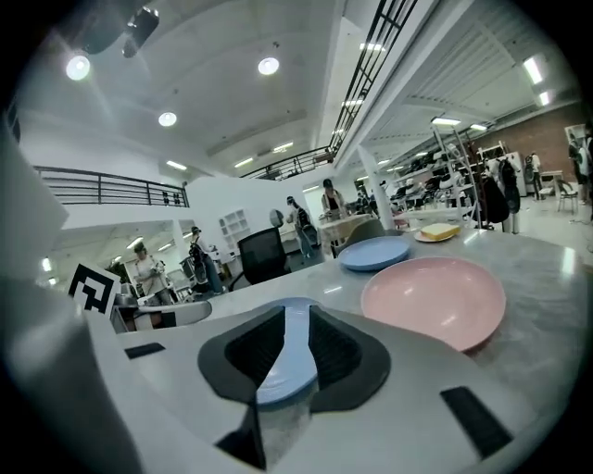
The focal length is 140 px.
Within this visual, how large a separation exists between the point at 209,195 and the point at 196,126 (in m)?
3.136

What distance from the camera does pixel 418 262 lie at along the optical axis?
0.270 m

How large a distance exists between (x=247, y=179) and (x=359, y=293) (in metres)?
4.623

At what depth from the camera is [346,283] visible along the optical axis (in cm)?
37.3

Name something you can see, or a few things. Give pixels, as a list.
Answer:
- pink plate (435, 299)

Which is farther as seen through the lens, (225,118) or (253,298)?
(225,118)

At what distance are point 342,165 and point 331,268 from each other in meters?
5.129

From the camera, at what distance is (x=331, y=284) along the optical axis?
1.304 ft

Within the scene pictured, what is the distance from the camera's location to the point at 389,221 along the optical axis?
3.149 metres

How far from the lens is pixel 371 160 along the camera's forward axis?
303.1 centimetres

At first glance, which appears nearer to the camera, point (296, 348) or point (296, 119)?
point (296, 348)

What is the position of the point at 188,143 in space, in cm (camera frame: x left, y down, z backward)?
(497.0, -434.7, -470.0)

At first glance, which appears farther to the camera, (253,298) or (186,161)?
(186,161)

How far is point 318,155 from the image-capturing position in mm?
5448

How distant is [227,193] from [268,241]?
3.640 metres

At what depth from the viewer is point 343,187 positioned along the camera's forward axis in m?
5.951

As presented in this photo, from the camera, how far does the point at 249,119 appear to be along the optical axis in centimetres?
471.8

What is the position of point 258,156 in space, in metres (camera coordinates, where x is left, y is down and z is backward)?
(2.313, -4.805, -7.350)
